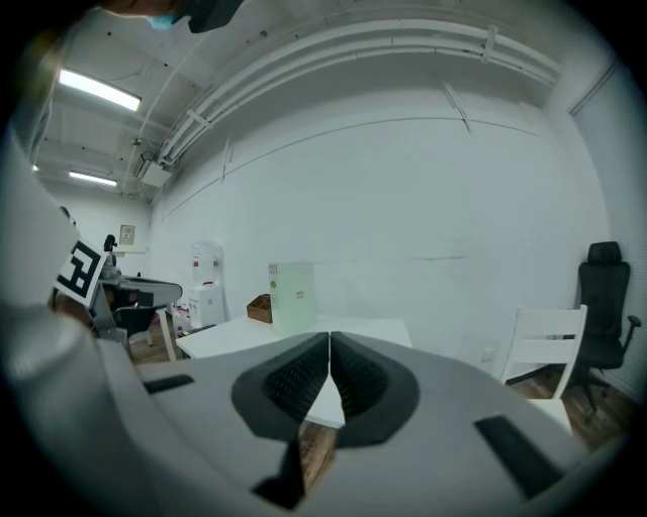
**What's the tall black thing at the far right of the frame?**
It's a black office chair with a headrest.

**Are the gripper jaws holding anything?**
No, there's nothing held between the jaws.

**dist the pale green flat panel located at (292, 297) to the brown wooden organiser located at (260, 305)? In cm, please. Number only.**
31.7

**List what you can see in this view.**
A white table, a brown box, a pale green panel, a white chair, a black office chair, a water dispenser, ceiling lights, pipes and a black-and-white marker.

**Who is nearer to the camera, the surface at (217, 319) or the white table located at (369, 328)?**
white table located at (369, 328)

**Compare the pale green flat panel located at (292, 297) with the brown wooden organiser located at (260, 305): which one is closer to the camera?**
pale green flat panel

